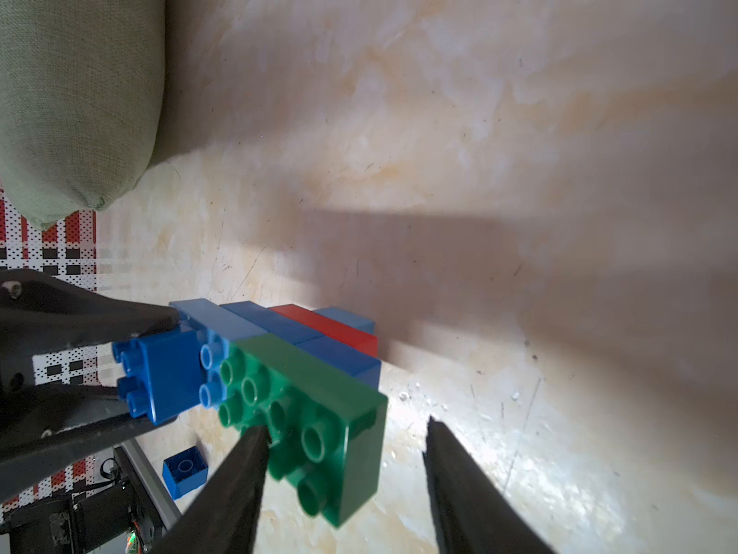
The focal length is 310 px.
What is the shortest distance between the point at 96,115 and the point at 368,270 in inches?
9.12

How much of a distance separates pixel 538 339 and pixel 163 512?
1.639 ft

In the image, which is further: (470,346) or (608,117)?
(470,346)

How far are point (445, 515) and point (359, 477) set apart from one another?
0.024m

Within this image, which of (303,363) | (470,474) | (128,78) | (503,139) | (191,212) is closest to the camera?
(470,474)

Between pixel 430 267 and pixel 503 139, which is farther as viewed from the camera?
pixel 430 267

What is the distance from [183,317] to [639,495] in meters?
0.180

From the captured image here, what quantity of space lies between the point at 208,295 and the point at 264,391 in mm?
230

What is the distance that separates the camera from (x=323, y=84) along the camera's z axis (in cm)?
18.6

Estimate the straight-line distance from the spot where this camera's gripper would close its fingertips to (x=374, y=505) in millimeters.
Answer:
111

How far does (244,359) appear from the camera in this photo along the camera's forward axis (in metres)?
0.102

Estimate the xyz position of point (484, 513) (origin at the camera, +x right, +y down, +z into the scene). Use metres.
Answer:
(0.023, 0.044, 0.065)

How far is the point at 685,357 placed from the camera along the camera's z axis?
0.103 m

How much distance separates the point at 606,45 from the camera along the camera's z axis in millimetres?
110

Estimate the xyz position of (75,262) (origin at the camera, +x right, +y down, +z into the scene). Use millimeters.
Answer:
(-598, -27, 579)

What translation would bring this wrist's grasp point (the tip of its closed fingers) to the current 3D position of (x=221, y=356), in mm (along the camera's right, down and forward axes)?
(-48, -21, 17)

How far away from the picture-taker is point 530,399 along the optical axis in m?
0.129

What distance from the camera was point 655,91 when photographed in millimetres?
104

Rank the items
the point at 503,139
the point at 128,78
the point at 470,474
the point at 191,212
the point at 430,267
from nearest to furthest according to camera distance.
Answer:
the point at 470,474 < the point at 503,139 < the point at 430,267 < the point at 128,78 < the point at 191,212

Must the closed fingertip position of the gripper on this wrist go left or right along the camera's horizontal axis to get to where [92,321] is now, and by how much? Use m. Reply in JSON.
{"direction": "left", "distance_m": 0.096}

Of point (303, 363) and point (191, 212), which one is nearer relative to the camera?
point (303, 363)

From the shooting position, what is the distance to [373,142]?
0.167m

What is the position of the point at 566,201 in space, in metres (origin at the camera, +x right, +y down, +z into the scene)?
(0.071, -0.026, 0.118)

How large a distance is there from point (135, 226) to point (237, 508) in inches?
18.69

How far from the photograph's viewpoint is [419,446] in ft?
0.526

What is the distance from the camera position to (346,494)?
0.267 ft

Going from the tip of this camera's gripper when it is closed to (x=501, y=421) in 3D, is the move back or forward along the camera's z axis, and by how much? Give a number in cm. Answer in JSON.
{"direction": "forward", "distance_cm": 4.1}
